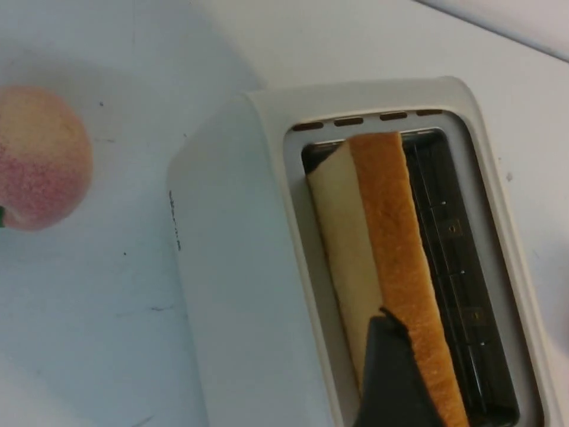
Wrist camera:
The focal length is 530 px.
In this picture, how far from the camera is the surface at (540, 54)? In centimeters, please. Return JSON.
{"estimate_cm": 54.8}
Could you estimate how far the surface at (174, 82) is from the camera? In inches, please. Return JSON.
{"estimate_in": 13.9}
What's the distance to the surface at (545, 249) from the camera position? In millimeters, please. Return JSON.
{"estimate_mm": 495}
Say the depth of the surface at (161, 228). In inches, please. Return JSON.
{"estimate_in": 13.0}
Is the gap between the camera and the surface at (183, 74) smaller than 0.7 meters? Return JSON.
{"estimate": true}
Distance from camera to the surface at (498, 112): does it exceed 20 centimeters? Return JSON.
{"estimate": true}
